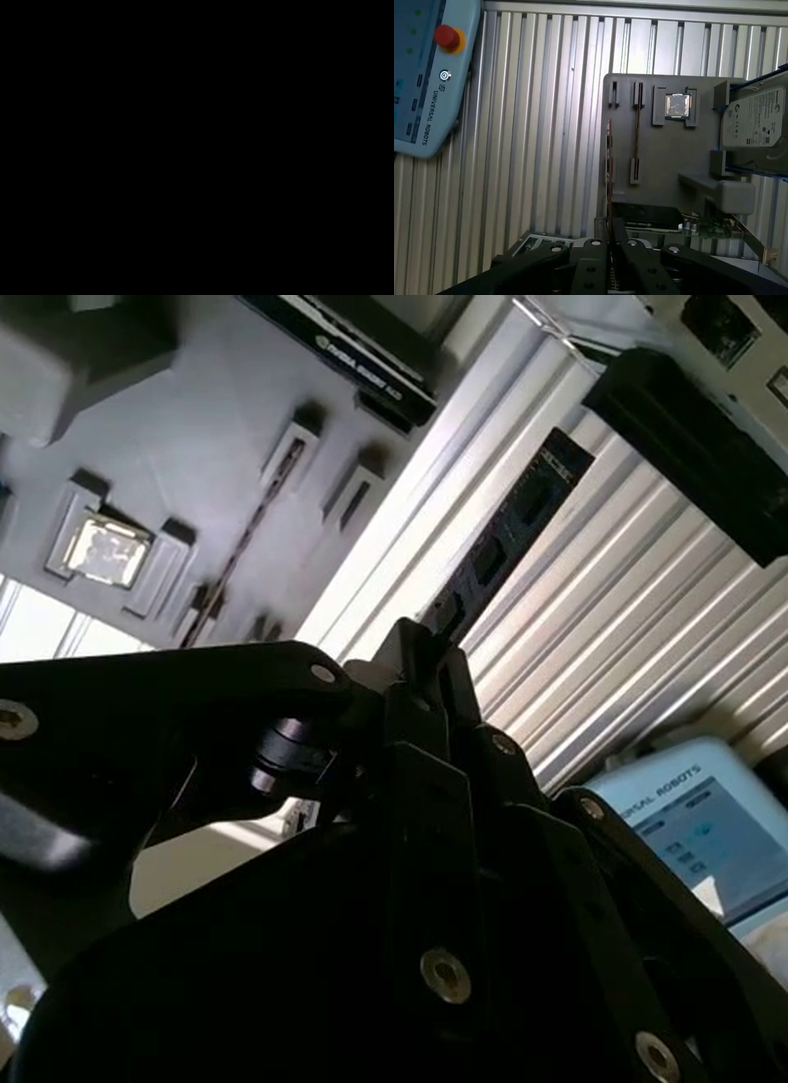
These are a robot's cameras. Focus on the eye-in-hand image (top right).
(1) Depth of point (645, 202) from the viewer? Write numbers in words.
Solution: Thirty-six centimetres
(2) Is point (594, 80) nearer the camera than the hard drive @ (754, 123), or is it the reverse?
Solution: The hard drive @ (754, 123)
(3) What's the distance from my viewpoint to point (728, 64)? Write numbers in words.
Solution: Thirty-five centimetres
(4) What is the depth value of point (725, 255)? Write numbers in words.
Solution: Thirty-six centimetres
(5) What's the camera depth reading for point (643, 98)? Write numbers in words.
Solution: Thirty-four centimetres
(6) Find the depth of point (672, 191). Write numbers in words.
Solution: Thirty-five centimetres
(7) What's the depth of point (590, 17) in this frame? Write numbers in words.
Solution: Thirty-seven centimetres
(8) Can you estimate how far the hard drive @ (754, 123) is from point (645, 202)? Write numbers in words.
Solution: Seventeen centimetres
